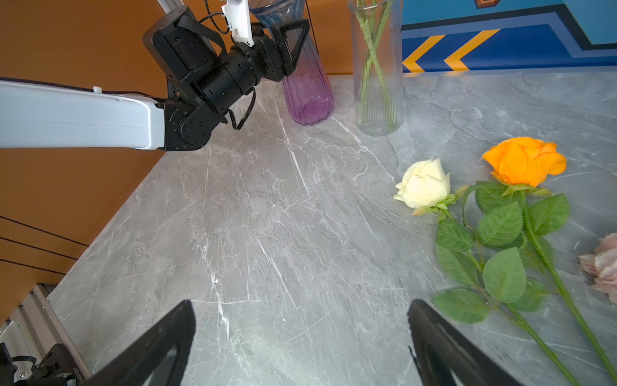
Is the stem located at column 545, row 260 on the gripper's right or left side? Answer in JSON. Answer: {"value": "right"}
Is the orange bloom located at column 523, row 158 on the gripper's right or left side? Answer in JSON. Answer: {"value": "right"}
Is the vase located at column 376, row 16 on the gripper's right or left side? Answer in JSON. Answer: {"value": "right"}
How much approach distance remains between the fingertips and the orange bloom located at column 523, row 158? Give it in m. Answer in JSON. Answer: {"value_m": 0.184}
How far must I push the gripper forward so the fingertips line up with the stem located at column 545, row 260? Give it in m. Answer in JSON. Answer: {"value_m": 0.110}
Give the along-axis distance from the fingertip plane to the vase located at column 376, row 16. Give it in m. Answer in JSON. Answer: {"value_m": 0.282}
